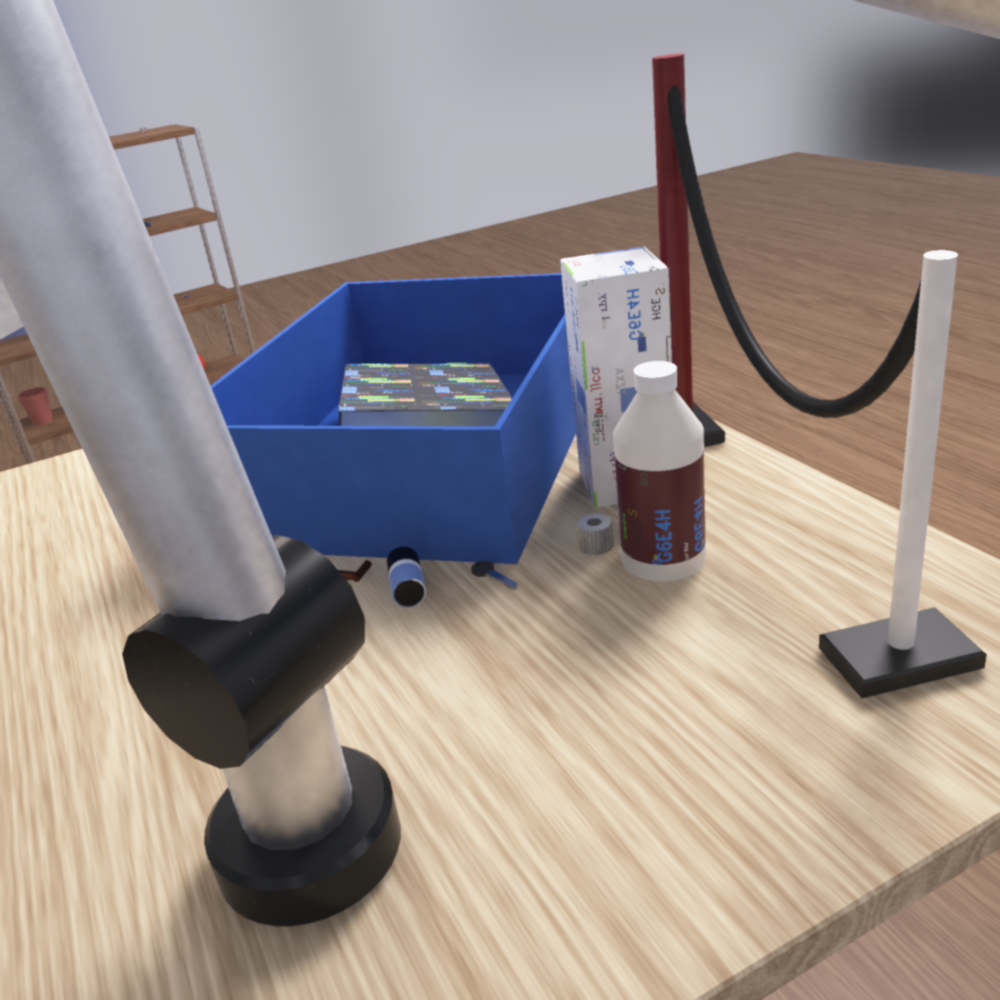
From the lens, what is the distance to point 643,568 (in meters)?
0.72

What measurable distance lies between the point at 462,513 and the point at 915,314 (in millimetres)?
370

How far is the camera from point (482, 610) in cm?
71.8

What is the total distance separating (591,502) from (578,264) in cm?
20.5

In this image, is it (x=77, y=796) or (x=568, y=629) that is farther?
(x=568, y=629)

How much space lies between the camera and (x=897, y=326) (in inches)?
138.25

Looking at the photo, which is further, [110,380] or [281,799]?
[281,799]

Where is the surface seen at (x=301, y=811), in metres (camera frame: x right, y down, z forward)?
(-0.100, 0.158, 0.483)

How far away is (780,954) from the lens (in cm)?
44.9

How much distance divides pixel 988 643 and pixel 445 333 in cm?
69.4

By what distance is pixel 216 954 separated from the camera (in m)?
0.48

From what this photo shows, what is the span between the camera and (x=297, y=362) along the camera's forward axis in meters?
1.01

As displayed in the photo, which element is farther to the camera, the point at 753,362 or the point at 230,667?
the point at 753,362

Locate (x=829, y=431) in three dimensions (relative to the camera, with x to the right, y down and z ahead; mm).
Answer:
(981, -204, 2841)

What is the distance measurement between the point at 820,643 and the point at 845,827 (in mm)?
148

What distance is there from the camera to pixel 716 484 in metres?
0.84

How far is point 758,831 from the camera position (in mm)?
510
